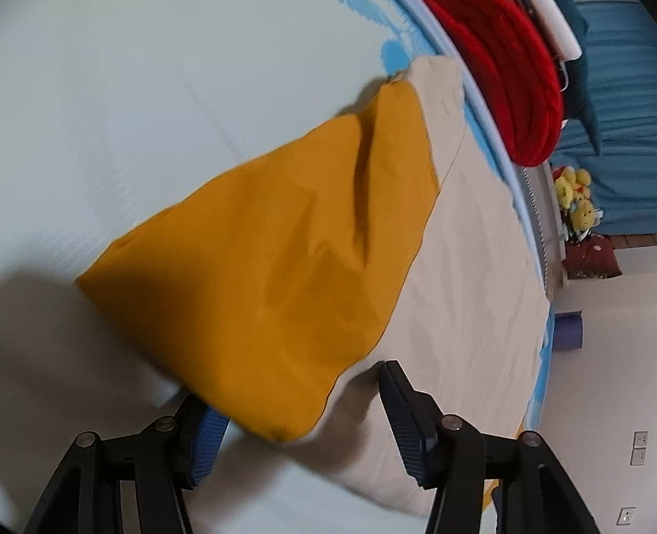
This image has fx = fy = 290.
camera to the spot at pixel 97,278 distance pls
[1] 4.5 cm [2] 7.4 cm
[2]
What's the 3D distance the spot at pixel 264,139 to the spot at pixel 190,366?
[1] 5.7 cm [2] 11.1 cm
[2]
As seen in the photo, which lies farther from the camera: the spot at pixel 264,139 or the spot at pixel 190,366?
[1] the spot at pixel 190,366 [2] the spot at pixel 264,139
[2]
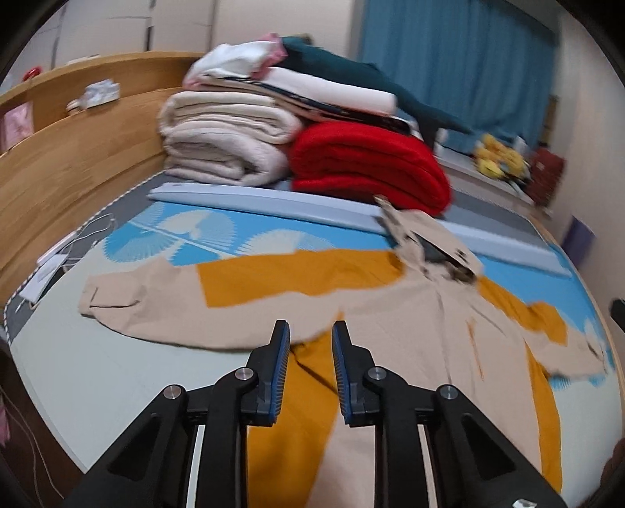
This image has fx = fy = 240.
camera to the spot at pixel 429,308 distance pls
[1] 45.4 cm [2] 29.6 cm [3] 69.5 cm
[1]
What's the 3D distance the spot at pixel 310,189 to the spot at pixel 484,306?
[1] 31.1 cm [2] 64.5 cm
[2]
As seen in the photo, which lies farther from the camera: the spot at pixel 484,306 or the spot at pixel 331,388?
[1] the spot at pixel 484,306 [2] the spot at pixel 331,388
[1]
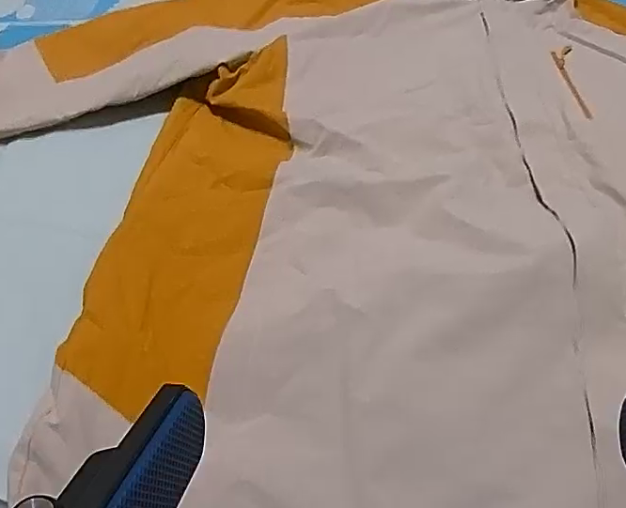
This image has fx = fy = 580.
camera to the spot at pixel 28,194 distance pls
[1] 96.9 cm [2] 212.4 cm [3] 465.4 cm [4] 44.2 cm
[4]
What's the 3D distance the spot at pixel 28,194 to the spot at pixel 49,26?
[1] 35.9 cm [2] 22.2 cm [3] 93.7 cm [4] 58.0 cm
[1]
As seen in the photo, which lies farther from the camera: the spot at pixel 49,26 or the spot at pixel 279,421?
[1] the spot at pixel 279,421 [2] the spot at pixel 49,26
[2]
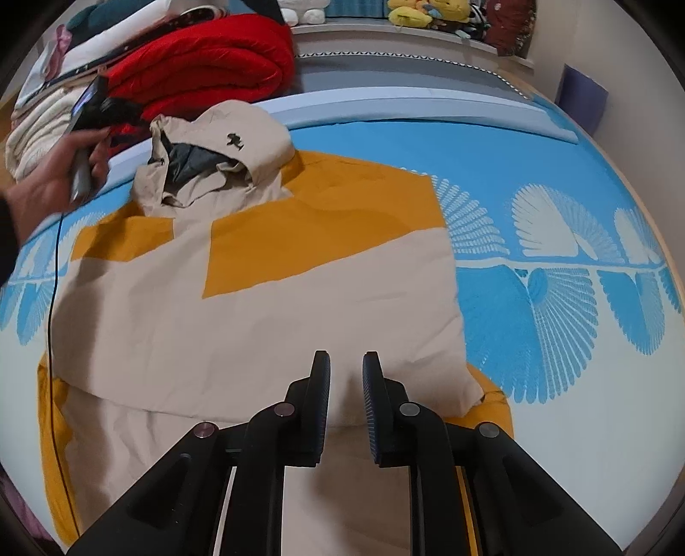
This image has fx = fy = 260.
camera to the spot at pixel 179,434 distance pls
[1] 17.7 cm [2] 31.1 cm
[1]
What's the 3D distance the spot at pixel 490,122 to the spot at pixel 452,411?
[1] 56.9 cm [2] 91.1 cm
[1]
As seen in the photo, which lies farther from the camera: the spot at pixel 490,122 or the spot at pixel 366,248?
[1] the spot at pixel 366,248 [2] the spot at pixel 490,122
[2]
